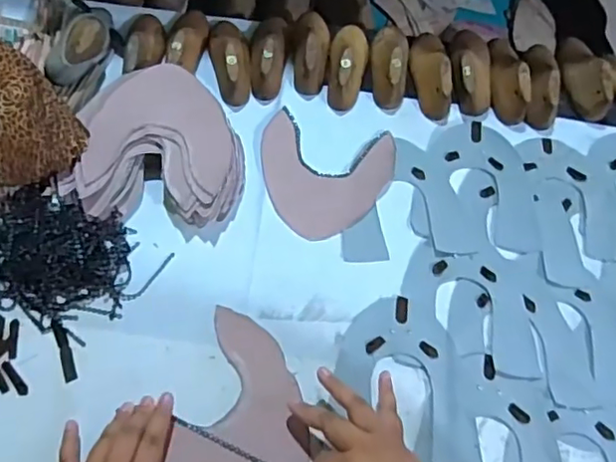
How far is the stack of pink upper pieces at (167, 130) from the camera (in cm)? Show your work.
Opposite edges: (62, 181), (244, 181)
Real size ≈ 21.5 cm
Size in the image = 244 − 62 = 182 px
Focal length ≈ 580 px
Distance from the camera = focal length × real size / size in the image = 580 × 21.5 / 182 = 68.5 cm
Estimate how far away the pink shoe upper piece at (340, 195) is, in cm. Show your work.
Opposite edges: (262, 174), (394, 174)
Real size ≈ 16.2 cm
Size in the image = 394 − 262 = 132 px
Distance from the camera = focal length × real size / size in the image = 580 × 16.2 / 132 = 71.2 cm
